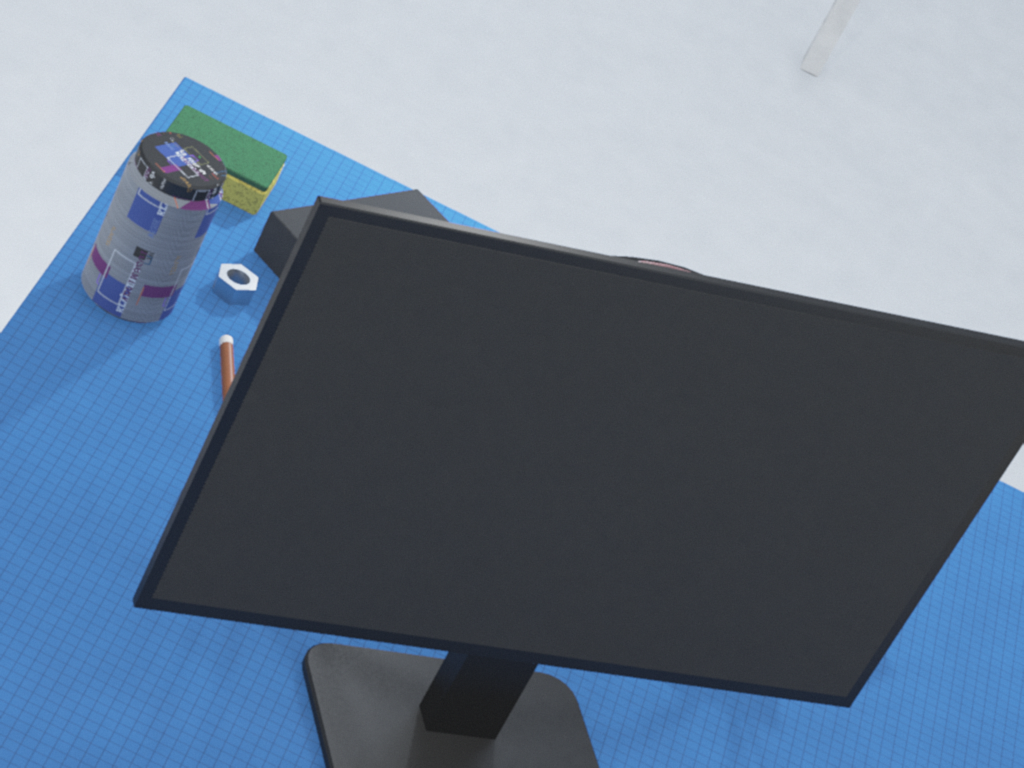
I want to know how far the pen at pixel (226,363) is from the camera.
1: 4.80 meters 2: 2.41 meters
2
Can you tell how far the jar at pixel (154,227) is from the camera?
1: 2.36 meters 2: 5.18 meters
1
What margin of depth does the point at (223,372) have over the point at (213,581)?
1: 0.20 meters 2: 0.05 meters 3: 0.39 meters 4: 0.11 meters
3
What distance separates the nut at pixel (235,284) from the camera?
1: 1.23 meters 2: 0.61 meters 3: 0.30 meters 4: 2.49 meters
4
